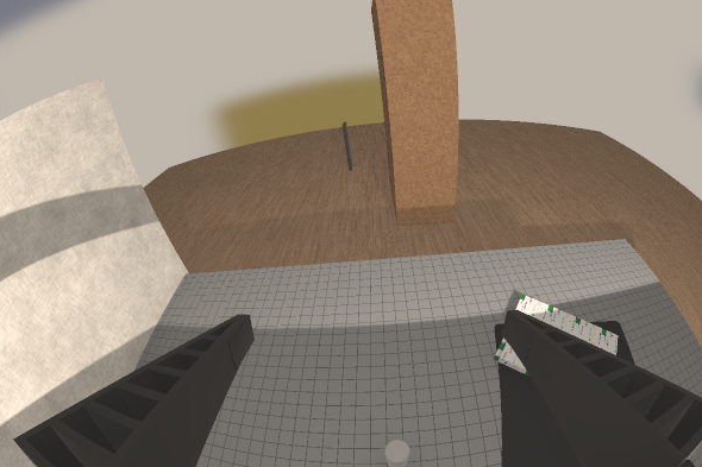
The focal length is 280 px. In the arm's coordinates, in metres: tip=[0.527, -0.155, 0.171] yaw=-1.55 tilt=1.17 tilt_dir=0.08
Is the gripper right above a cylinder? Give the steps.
Cylinder: at (396, 454)
Spot straight below the gripper: (393, 444)
Offset right in the picture ≈ 0.003 m
Offset up in the picture ≈ -0.011 m
Picture right, in the arm's axes = (cos(yaw), sin(yaw)) = (cos(-1.55), sin(-1.55)) = (0.021, -1.000)
Picture up, in the arm's axes = (-sin(yaw), cos(yaw)) = (1.000, 0.021)
Move = offset right × picture right + offset up × picture up = 0.003 × (0.021, -1.000) + (-0.011) × (1.000, 0.021) = (-0.011, -0.003) m
New position = tip + move = (0.527, -0.155) + (-0.011, -0.003) = (0.516, -0.158) m
Distance to move = √((-0.011)² + (-0.003)²) = 0.011 m
Lined up (within 0.02 m)? 0.011 < 0.02, so yes
